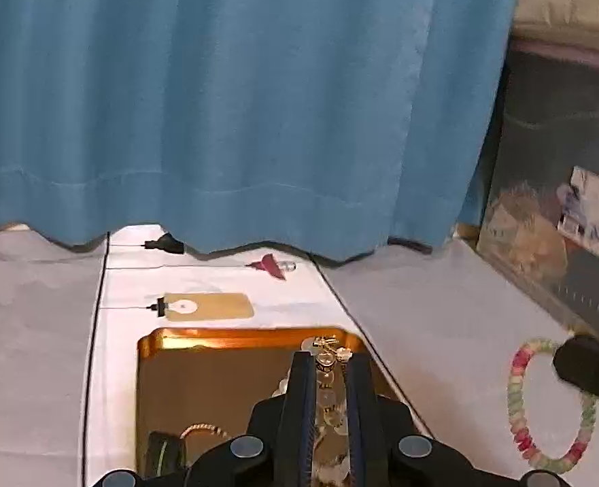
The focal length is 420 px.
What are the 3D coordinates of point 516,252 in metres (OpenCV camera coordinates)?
(0.398, 0.014, 0.698)

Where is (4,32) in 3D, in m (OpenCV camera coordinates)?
(-0.416, -0.293, 0.419)

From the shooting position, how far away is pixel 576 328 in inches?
22.10

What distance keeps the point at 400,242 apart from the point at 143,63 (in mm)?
554

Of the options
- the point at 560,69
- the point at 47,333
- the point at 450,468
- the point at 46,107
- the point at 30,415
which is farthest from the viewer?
the point at 560,69

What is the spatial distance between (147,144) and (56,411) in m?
0.391

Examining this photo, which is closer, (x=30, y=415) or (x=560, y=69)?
(x=30, y=415)

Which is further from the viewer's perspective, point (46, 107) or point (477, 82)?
point (477, 82)

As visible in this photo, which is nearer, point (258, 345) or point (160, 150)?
point (258, 345)

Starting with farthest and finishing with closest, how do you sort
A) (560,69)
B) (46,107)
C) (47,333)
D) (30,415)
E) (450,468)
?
(560,69) → (46,107) → (47,333) → (30,415) → (450,468)

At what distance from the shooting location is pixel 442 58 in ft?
1.926

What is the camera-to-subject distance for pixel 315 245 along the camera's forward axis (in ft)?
2.076

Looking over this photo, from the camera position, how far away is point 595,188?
510 millimetres

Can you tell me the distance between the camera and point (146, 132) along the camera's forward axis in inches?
22.20

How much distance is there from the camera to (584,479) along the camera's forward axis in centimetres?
30.8

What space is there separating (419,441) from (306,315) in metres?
0.459

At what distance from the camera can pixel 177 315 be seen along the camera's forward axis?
488 mm

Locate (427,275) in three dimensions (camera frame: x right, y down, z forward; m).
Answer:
(0.215, 0.054, 0.681)

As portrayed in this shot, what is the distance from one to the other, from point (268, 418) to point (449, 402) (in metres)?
0.386

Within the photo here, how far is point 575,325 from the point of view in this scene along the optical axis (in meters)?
0.563

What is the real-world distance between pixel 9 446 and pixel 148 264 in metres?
0.345

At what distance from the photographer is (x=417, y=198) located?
0.698m

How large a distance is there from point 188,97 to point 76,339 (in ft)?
1.098
